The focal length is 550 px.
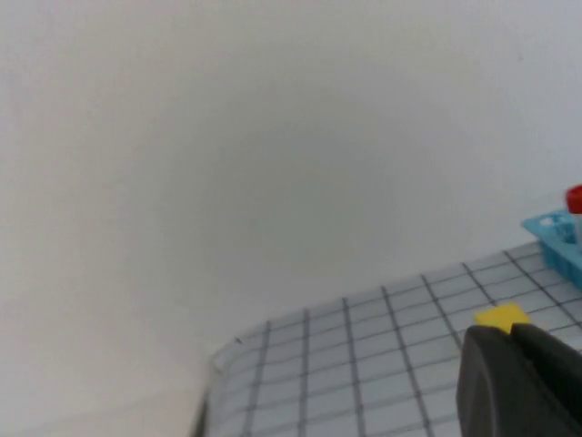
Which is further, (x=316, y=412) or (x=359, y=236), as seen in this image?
(x=359, y=236)

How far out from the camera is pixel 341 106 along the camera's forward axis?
2.073ft

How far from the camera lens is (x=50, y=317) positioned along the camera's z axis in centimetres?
71.8

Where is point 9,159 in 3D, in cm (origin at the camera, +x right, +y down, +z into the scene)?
(-33.3, -7.7, 65.6)

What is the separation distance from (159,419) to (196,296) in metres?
0.160

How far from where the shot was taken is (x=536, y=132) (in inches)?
25.12

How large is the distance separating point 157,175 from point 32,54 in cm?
18.7

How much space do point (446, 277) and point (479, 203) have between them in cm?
10.1

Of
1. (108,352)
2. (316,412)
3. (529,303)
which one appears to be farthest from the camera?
(108,352)

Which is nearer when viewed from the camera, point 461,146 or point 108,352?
point 461,146

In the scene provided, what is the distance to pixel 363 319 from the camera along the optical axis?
66.1 centimetres

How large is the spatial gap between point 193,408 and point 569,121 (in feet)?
1.854

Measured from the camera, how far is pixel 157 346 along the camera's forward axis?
729mm

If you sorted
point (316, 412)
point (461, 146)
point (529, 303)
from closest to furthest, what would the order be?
point (316, 412) < point (529, 303) < point (461, 146)

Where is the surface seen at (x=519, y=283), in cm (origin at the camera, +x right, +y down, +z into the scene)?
(25.2, 6.5, 62.0)

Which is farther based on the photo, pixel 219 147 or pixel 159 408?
pixel 159 408

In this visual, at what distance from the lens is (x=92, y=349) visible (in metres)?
0.729

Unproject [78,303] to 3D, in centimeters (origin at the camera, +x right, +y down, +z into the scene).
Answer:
(-27.4, 10.1, 71.1)

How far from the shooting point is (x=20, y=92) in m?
0.632

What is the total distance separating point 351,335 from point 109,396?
0.351 meters

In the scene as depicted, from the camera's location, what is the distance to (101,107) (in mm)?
636

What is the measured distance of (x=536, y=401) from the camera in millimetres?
84

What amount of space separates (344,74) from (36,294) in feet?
1.539
